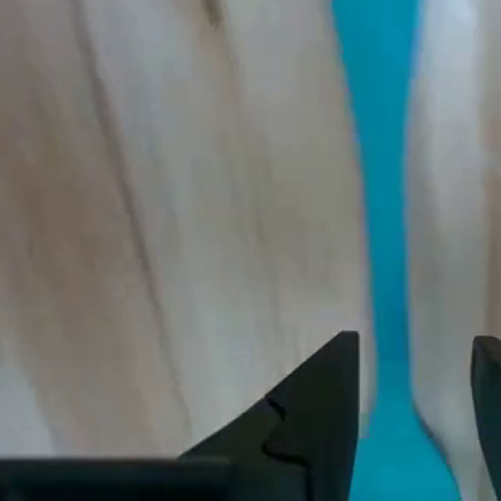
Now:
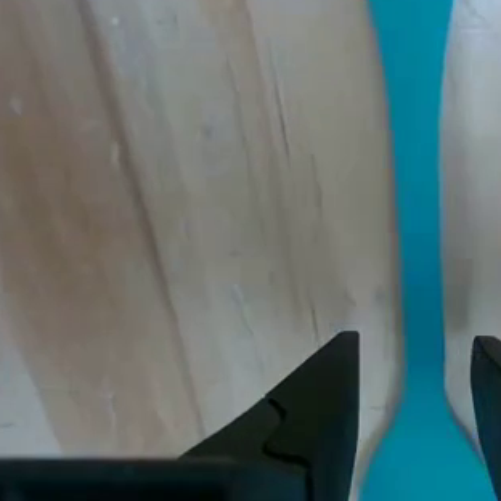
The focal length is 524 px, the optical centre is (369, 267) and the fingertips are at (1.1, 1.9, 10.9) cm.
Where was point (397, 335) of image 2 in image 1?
[368, 345]
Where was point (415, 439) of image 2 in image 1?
[384, 442]
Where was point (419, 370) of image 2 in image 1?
[388, 375]
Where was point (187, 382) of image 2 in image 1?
[176, 392]
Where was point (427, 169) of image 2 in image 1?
[395, 200]
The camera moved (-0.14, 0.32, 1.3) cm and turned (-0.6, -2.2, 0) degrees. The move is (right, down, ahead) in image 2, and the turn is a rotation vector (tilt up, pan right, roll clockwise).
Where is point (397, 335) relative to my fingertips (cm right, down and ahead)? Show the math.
In image 1: (368, 345)
Lens distortion: small
With the camera's turn undone = (368, 345) rotated by (0.6, 2.2, 0) degrees = (388, 339)
Parallax in x = 388 - 397 = -9 px, too small to triangulate
Depth by eye ≈ 11.8 cm
Right of the camera = (x - centre x) · depth / focal length = (397 - 369) · 11.8 / 524 = 0.6 cm
Down from the camera = (y - centre y) · depth / focal length = (335 - 267) · 11.8 / 524 = 1.5 cm
Offset = (right, down, depth) - fingertips = (0.6, 1.5, 11.8) - (1.1, 1.9, 10.9) = (-0.5, -0.4, 0.9) cm
Is that point where the fingertips would close? maybe
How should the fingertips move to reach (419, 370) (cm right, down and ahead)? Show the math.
In image 1: (388, 375)
Lens distortion: small
With the camera's turn undone = (388, 375) rotated by (0.6, 2.2, 0) degrees = (408, 370)
Parallax in x = 408 - 419 = -11 px
Pixels from centre = 408 - 369 = 39 px
Depth = (focal length · move right - pixels from centre · move ahead) / parallax = (524 · (-0.14) - 39 · 1.3) / (-11) = (-73.36 - 50.7) / (-11) = -124.06 / (-11) = 11.3 cm
Right of the camera = (x - centre x) · depth / focal length = (419 - 369) · 11.3 / 524 = 1.1 cm
Down from the camera = (y - centre y) · depth / focal length = (370 - 267) · 11.3 / 524 = 2.2 cm
Offset = (right, down, depth) - fingertips = (1.1, 2.2, 11.3) - (1.1, 1.9, 10.9) = (0.0, 0.3, 0.4) cm
Is that point where the fingertips would close? yes
